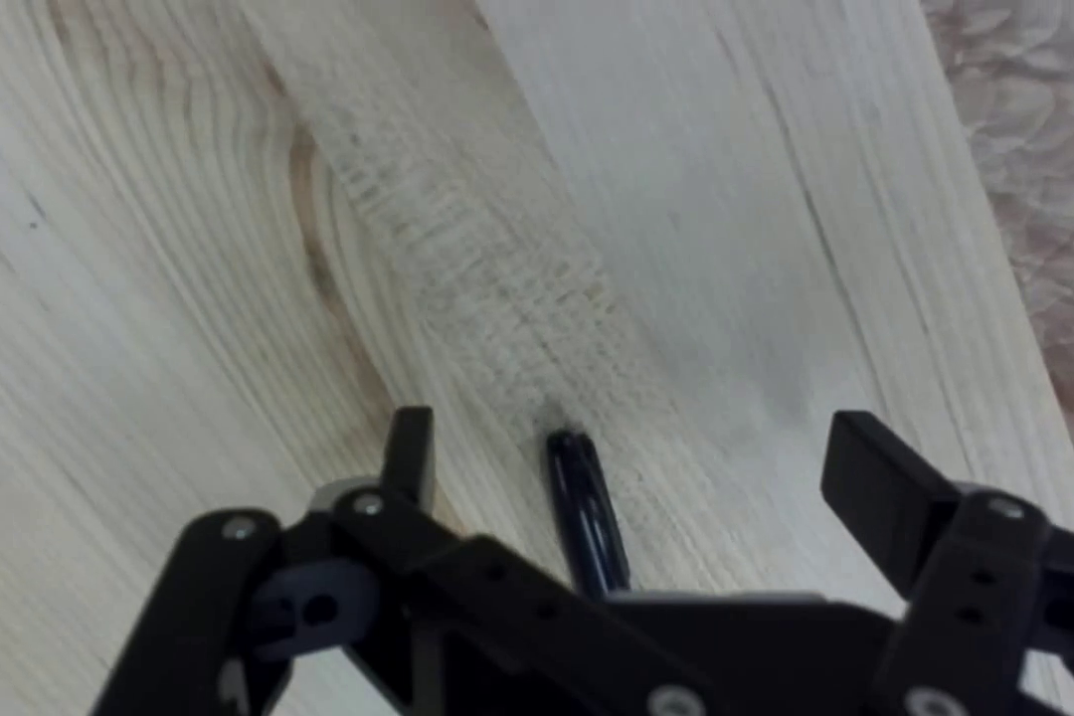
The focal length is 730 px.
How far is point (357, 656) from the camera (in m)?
0.113
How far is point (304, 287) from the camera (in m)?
0.158
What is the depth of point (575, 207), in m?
0.159
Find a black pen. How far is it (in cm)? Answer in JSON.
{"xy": [577, 480], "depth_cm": 16.4}
